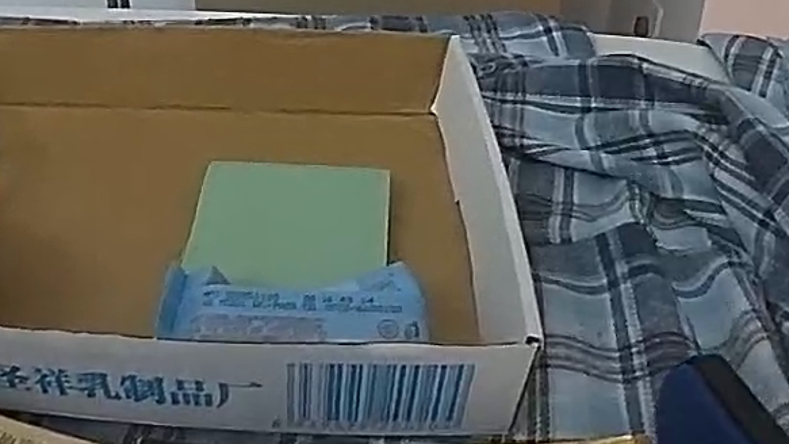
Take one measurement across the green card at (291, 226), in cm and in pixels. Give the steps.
Actual size ≈ 6.9 cm
Edges: (194, 221), (387, 231)
Size in the image = sqrt((387 - 194)^2 + (231 - 221)^2) = 193 px
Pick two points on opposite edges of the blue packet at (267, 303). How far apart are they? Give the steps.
Actual size ≈ 7.6 cm
Edges: (160, 305), (423, 302)
Size in the image = sqrt((423 - 160)^2 + (305 - 302)^2) = 263 px
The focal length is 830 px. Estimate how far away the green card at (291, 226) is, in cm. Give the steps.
Distance = focal length * actual size / size in the image = 830 * 6.9 / 193 = 29.7 cm
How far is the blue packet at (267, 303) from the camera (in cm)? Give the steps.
Distance = focal length * actual size / size in the image = 830 * 7.6 / 263 = 24.0 cm
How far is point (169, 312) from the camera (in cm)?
23.4
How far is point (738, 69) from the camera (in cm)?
40.8
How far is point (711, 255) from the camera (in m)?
0.28
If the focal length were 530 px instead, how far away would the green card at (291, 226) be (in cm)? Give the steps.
Distance = focal length * actual size / size in the image = 530 * 6.9 / 193 = 18.9 cm
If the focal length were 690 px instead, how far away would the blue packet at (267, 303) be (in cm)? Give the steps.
Distance = focal length * actual size / size in the image = 690 * 7.6 / 263 = 19.9 cm
